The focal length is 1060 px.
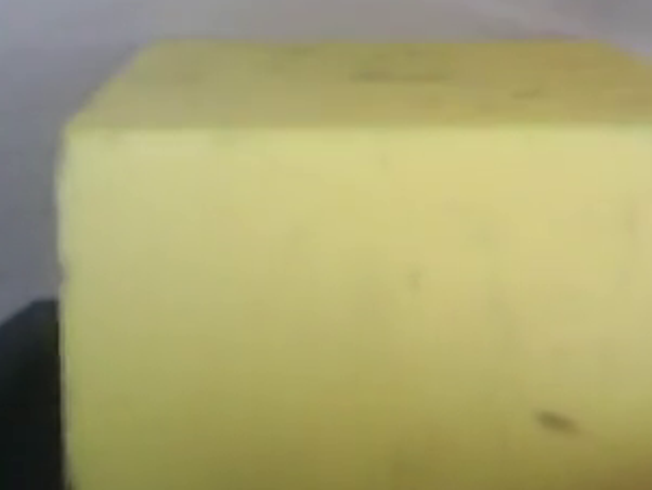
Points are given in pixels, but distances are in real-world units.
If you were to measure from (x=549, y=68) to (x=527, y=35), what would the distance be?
0.026 m

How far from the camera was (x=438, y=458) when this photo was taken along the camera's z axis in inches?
3.47

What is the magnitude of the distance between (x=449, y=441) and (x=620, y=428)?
1.4cm

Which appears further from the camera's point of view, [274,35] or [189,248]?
[274,35]

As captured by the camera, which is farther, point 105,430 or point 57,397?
point 57,397

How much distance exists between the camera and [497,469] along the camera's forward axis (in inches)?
3.48

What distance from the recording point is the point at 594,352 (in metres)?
0.086

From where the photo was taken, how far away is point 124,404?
3.40 inches

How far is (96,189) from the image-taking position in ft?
0.267

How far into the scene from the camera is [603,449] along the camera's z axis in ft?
0.290

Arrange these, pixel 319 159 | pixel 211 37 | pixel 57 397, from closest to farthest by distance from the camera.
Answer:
pixel 319 159
pixel 57 397
pixel 211 37

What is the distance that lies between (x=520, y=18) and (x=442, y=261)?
65mm

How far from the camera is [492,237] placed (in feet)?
0.273

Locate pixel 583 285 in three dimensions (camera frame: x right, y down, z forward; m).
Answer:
(0.020, 0.003, 0.084)

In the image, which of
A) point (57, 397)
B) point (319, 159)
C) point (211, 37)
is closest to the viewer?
point (319, 159)

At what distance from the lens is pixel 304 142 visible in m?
0.081

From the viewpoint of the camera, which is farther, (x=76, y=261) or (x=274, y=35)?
(x=274, y=35)

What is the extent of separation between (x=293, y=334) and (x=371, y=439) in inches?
0.42

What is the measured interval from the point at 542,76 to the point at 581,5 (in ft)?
0.112

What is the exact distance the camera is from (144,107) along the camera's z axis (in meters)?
0.090

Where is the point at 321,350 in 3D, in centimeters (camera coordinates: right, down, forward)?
(0.0, 0.8, 8.5)

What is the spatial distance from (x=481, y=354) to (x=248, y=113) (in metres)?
0.027

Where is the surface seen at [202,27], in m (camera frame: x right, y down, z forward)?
(-0.016, -0.028, 0.136)
